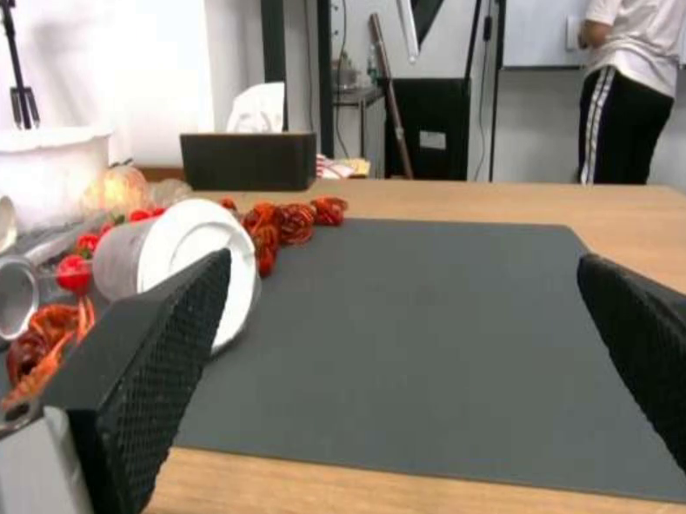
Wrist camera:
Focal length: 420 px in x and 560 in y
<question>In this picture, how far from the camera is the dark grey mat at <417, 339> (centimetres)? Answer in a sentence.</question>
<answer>The image puts the dark grey mat at <417, 339> at a depth of 33.3cm.</answer>
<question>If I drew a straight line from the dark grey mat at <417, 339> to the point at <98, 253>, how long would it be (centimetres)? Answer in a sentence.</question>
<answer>A string stretched from the dark grey mat at <417, 339> to the point at <98, 253> would measure 27.2cm.</answer>
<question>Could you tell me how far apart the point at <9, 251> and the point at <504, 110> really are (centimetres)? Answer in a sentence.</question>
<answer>A straight line from the point at <9, 251> to the point at <504, 110> would be 269.9cm long.</answer>
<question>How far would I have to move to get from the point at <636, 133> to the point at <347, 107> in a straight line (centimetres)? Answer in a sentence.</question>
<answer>Measured point to point, the point at <636, 133> and the point at <347, 107> are 125.6cm apart.</answer>
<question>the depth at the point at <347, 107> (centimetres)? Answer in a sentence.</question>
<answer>The point at <347, 107> lies at roughly 180.2cm from the camera.</answer>
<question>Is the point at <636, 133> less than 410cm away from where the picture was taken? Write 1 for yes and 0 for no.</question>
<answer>1</answer>
